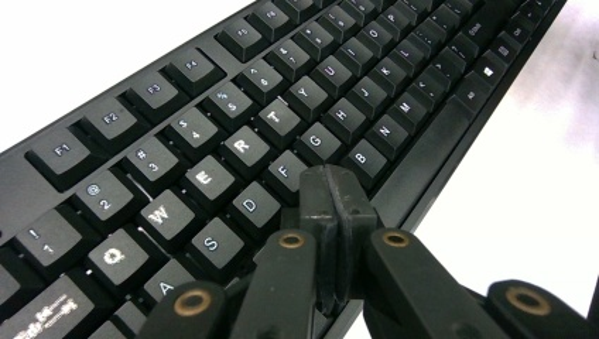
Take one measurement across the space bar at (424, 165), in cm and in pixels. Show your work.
True span ≈ 1.6 cm
Endpoints: (409, 154), (436, 174)
Span in pixels = √((436 - 409)² + (174 - 154)²) = 34 px
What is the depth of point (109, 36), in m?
0.150
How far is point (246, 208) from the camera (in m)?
0.111
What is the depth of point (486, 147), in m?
0.174
